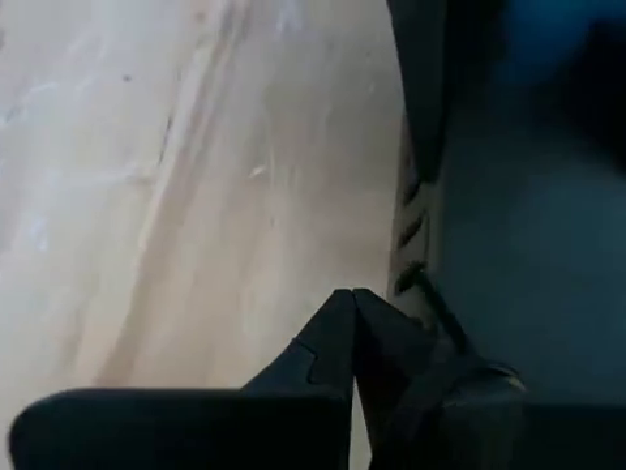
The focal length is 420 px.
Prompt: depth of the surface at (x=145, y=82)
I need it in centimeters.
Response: I'd estimate 16.0 cm.

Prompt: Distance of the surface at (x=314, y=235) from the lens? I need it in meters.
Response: Its depth is about 0.144 m.

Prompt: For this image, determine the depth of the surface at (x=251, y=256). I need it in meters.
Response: Around 0.139 m.

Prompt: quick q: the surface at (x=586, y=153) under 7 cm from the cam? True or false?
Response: false

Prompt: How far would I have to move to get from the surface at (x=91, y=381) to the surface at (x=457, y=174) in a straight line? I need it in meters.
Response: That's roughly 0.114 m.

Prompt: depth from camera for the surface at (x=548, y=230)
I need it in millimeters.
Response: The surface at (x=548, y=230) sits about 93 mm away.

